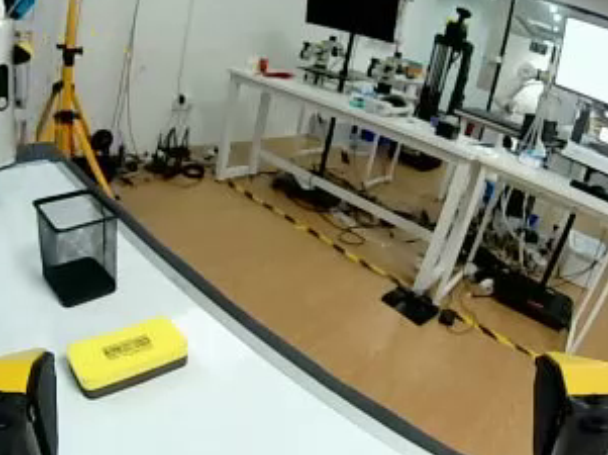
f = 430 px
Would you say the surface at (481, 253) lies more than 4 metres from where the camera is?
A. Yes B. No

B

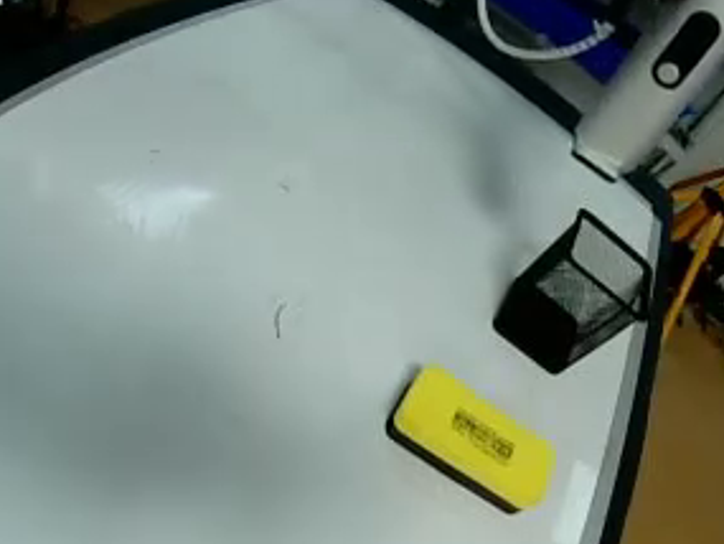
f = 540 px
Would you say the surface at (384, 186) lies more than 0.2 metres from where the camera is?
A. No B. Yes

B

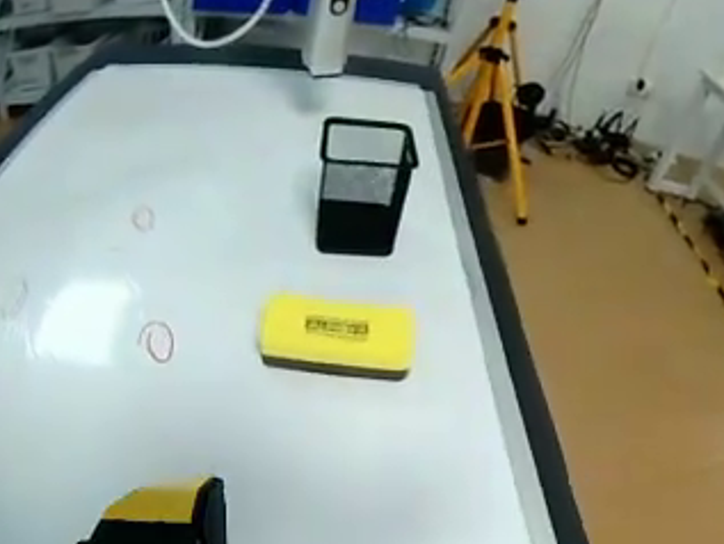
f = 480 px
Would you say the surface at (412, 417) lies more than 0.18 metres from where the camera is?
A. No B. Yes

B

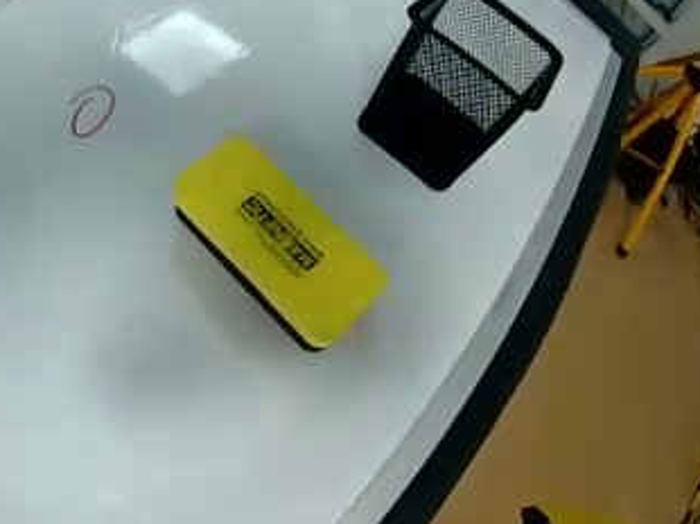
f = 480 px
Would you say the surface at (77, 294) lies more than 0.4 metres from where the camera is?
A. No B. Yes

A

